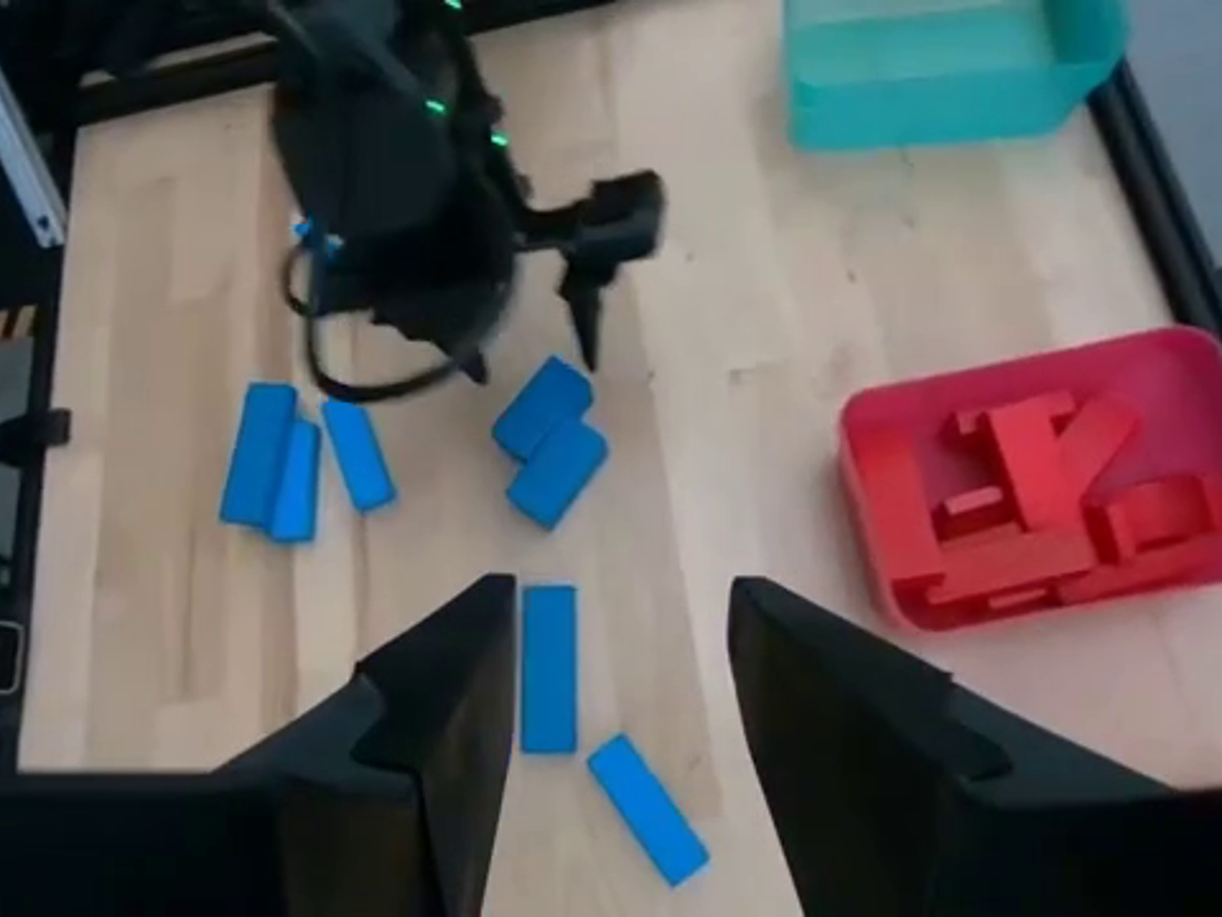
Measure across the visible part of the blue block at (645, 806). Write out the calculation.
Physical span ≈ 7.3 cm
Endpoints: (604, 748), (692, 873)
Apparent span = √((692 − 604)² + (873 − 748)²) = 153 px
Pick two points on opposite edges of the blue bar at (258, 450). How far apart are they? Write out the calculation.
Physical span ≈ 9.1 cm
Endpoints: (242, 523), (274, 383)
Apparent span = √((274 − 242)² + (523 − 383)²) = 144 px
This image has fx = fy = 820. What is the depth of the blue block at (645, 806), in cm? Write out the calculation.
Distance = focal length × physical span / apparent span = 820 × 7.3 / 153 = 39.1 cm
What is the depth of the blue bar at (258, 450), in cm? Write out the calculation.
Distance = focal length × physical span / apparent span = 820 × 9.1 / 144 = 51.8 cm
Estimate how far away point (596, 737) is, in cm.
44.9
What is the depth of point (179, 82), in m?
0.646
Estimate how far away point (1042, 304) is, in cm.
48.3
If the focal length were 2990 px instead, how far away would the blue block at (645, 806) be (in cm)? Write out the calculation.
Distance = focal length × physical span / apparent span = 2990 × 7.3 / 153 = 142.7 cm
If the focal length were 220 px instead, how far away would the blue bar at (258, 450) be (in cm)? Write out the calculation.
Distance = focal length × physical span / apparent span = 220 × 9.1 / 144 = 13.9 cm
